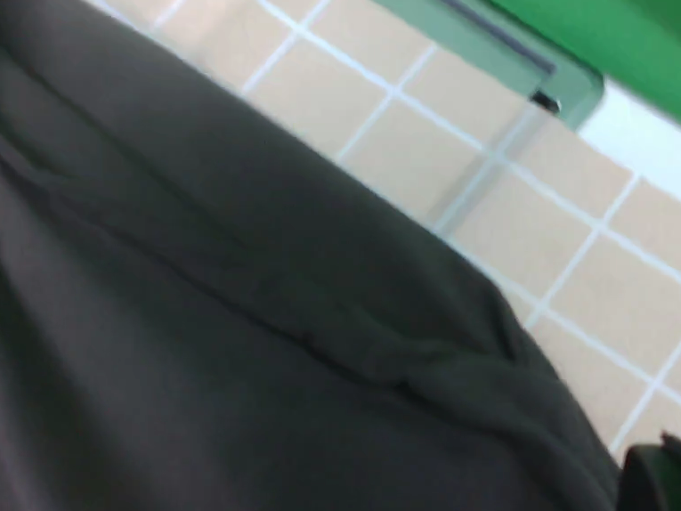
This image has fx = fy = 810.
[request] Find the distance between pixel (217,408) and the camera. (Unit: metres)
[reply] The depth is 0.268 m.
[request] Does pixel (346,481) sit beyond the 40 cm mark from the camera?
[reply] Nope.
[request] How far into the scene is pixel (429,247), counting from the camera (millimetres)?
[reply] About 274 mm from the camera.
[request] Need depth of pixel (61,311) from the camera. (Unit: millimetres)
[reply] Depth: 282 mm.
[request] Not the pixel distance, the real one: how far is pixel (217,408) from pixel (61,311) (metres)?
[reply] ~0.064 m
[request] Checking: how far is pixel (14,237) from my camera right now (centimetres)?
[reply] About 29.5 cm from the camera.
